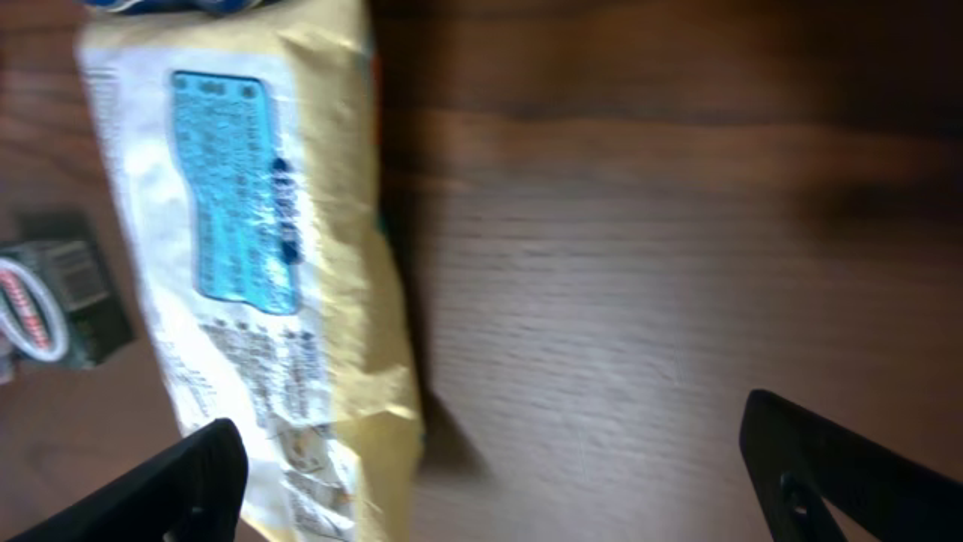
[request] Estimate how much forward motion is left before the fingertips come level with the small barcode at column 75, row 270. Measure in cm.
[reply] 13.4 cm.
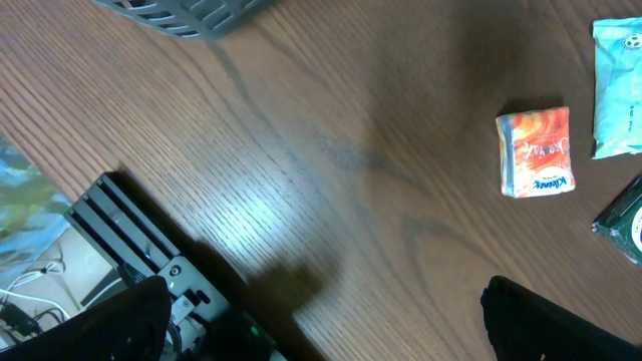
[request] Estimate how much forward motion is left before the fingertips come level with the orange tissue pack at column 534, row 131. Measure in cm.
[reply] 19.0 cm.
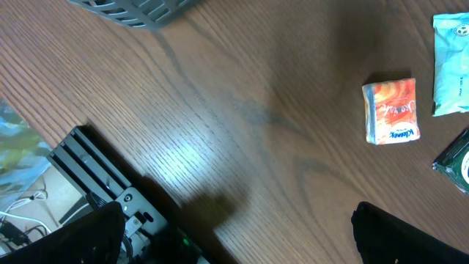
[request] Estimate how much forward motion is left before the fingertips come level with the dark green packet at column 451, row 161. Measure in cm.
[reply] 17.2 cm.
